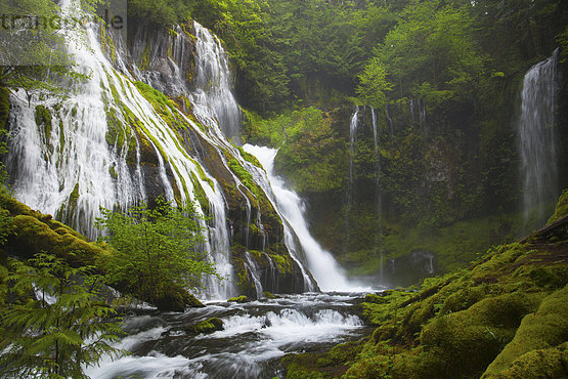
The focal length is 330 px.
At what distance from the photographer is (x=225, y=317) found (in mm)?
7298

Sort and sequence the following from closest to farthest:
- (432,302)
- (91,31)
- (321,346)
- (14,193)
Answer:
(432,302), (321,346), (14,193), (91,31)

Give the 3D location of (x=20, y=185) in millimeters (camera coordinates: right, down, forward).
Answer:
(-6861, -92, 8516)

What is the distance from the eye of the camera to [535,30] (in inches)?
689

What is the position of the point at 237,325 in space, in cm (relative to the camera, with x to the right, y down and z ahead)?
(-99, 291, 702)

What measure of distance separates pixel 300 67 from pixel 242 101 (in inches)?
290

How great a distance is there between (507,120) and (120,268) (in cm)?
1894

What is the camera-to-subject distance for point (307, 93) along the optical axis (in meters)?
28.9

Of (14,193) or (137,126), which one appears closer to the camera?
(14,193)

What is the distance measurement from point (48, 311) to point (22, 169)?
8195 millimetres

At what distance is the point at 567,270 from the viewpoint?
11.2 ft

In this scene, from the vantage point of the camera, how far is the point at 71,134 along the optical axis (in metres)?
9.91

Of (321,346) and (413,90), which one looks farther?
(413,90)

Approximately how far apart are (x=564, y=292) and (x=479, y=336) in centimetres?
79

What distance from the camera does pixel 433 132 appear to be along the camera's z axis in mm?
19666

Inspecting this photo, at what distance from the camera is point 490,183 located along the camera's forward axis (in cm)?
1739

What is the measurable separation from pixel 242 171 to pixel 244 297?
614 centimetres

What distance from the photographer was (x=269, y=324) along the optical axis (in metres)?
7.18

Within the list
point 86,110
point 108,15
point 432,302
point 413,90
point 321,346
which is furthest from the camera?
point 413,90

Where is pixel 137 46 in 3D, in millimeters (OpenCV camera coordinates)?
(-8088, -7883, 18248)

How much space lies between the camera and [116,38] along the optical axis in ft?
56.0

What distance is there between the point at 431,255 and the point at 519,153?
6.65m

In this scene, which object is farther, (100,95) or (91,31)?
(91,31)
